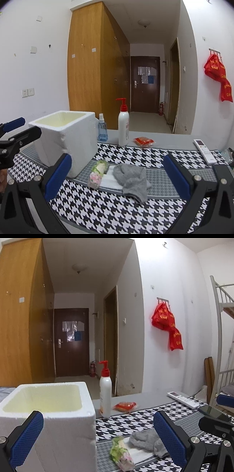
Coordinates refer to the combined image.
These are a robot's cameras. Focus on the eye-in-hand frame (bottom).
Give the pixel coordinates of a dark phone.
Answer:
[212, 411]

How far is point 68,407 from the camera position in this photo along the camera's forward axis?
30.3cm

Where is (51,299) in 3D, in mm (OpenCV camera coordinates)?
(-1555, -1437, 2810)

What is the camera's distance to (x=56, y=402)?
11.57 inches

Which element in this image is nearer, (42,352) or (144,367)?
(144,367)

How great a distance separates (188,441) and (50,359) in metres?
3.198

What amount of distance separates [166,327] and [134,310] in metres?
0.463

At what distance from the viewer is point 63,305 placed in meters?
3.541

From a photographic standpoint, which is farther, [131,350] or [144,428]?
[131,350]

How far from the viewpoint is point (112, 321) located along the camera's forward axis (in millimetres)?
2900

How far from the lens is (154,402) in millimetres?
562

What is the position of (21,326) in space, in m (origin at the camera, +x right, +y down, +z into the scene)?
(-0.980, -0.338, 1.111)

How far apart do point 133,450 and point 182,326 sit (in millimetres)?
1841

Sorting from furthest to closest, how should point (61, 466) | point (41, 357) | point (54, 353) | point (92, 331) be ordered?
point (92, 331)
point (54, 353)
point (41, 357)
point (61, 466)

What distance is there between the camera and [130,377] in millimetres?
1861

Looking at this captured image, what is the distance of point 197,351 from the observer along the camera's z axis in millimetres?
1916

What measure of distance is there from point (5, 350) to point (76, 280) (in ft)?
8.177

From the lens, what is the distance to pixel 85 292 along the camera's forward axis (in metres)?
3.697

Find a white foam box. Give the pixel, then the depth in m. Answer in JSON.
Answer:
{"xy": [49, 425], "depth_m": 0.149}

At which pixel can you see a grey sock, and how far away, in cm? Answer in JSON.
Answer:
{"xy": [149, 440], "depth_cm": 27.4}
